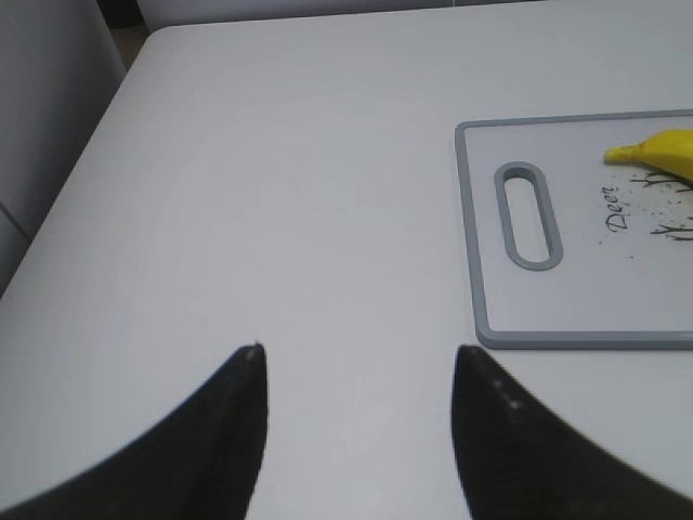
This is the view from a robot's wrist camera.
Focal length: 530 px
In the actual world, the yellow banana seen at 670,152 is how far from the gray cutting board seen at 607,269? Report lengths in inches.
about 4.6 inches
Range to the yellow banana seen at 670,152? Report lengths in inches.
about 16.5 inches
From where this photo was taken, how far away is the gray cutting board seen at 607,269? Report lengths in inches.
about 15.1 inches
